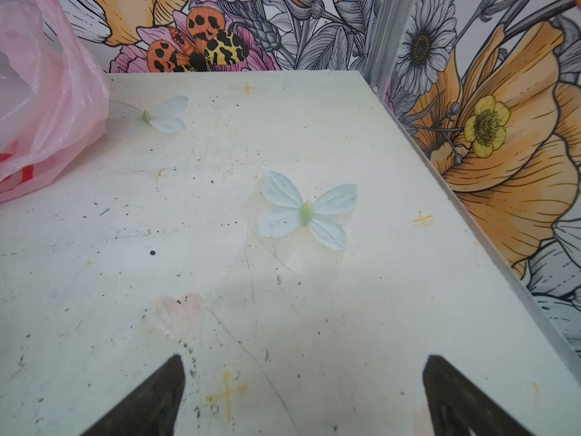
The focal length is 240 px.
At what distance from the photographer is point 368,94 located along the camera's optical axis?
15.59 inches

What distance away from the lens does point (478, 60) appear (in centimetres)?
29.1

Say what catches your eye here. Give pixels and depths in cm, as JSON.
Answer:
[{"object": "bag", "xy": [20, 113], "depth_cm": 21.9}]

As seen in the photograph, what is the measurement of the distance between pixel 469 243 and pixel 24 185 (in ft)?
1.391

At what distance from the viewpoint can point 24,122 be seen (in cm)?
22.1

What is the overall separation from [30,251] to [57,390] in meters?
0.115

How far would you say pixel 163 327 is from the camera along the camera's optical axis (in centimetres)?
17.8

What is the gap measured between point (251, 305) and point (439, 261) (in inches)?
6.92

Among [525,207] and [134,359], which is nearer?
[134,359]

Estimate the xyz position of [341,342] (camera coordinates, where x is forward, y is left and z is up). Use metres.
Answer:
(0.176, -0.038, -0.087)

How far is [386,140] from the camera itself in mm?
327

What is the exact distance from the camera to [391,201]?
26.2 centimetres

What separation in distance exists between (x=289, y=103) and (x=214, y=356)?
1.047ft

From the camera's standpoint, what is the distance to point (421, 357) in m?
0.171

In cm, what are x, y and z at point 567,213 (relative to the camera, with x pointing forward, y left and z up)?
(21.9, -26.7, 0.5)

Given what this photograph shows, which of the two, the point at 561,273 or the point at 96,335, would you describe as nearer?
the point at 96,335

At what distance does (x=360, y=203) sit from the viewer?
25.8cm

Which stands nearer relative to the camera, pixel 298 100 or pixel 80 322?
pixel 80 322
